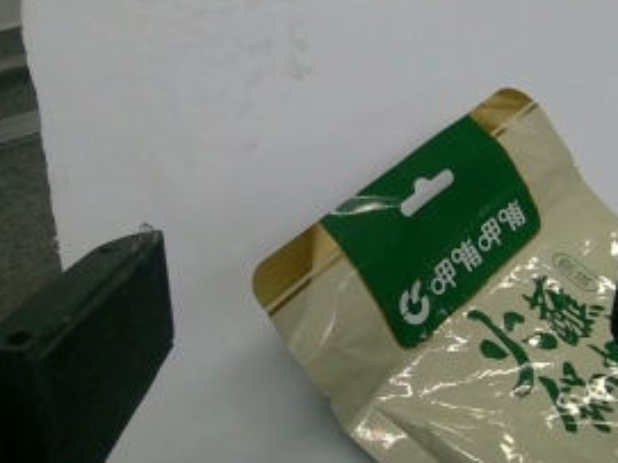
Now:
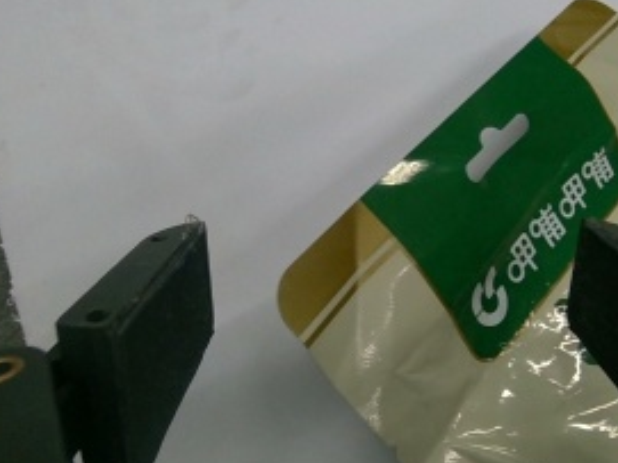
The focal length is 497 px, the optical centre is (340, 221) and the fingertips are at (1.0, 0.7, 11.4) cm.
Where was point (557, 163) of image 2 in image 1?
[476, 208]
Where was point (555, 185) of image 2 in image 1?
[475, 225]
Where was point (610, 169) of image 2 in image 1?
[522, 217]
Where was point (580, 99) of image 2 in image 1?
[498, 162]
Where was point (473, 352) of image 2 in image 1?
[398, 342]
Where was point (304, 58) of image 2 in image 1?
[299, 125]
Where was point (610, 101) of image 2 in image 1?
[523, 165]
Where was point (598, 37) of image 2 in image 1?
[516, 118]
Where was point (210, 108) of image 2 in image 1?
[224, 159]
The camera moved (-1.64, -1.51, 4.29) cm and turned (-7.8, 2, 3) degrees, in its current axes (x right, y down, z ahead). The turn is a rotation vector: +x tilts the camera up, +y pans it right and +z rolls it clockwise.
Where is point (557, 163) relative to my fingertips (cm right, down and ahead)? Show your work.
In image 1: (476, 208)
Lens distortion: small
With the camera's turn undone = (476, 208) rotated by (7.8, -2, -3) degrees = (457, 133)
Disparity in x = 457 - 557 = -100 px
Pixels from centre = 457 - 340 = 117 px
Depth = (focal length × move right - pixels from centre × move ahead) / disparity = (497 × (-1.64) - 117 × 4.29) / (-100) = (-815.08 - 501.93) / (-100) = -1317.01 / (-100) = 13.2 cm
Right of the camera = (x - centre x) × depth / focal length = (557 - 340) × 13.2 / 497 = 5.8 cm
Down from the camera = (y - centre y) × depth / focal length = (163 - 221) × 13.2 / 497 = -1.5 cm
From the fingertips = (right, down, depth) - fingertips = (5.8, -1.5, 13.2) - (1.0, 0.7, 11.4) = (4.8, -2.2, 1.8) cm
Between the fingers? no
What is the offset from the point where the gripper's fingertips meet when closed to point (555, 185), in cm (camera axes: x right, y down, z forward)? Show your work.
In image 1: (475, 225)
Lens distortion: small
With the camera's turn undone = (475, 225) rotated by (7.8, -2, -3) degrees = (456, 151)
Disparity in x = 456 - 555 = -99 px
Pixels from centre = 456 - 340 = 116 px
Depth = (focal length × move right - pixels from centre × move ahead) / disparity = (497 × (-1.64) - 116 × 4.29) / (-99) = (-815.08 - 497.64) / (-99) = -1312.72 / (-99) = 13.3 cm
Right of the camera = (x - centre x) × depth / focal length = (555 - 340) × 13.3 / 497 = 5.8 cm
Down from the camera = (y - centre y) × depth / focal length = (185 - 221) × 13.3 / 497 = -1.0 cm
From the fingertips = (right, down, depth) - fingertips = (5.8, -1.0, 13.3) - (1.0, 0.7, 11.4) = (4.8, -1.7, 1.9) cm
Between the fingers? no
